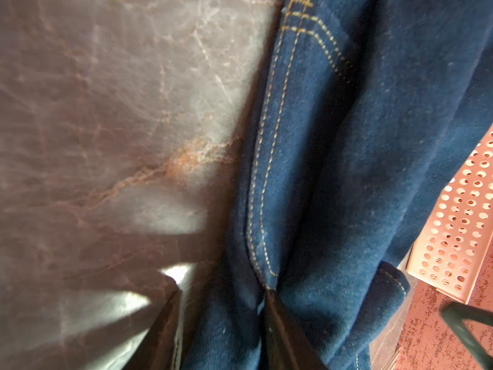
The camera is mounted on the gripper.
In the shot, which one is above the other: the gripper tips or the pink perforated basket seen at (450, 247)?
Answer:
the pink perforated basket seen at (450, 247)
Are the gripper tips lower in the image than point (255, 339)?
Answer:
no
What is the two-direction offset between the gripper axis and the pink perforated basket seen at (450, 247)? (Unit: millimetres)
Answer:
370 right, then 152 down
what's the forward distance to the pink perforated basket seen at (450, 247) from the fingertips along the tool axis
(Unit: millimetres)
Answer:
195
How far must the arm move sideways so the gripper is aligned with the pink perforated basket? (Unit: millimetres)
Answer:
370 right
